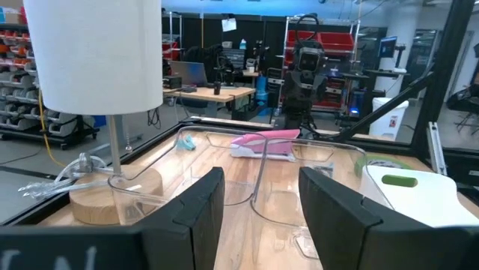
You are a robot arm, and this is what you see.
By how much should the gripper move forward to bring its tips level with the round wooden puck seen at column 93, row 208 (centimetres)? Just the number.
19.8

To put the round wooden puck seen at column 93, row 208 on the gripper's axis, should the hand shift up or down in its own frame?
down

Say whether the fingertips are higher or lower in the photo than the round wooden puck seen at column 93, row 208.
higher

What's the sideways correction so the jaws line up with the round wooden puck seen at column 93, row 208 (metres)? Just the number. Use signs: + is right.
-0.228

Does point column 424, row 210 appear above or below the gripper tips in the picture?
below

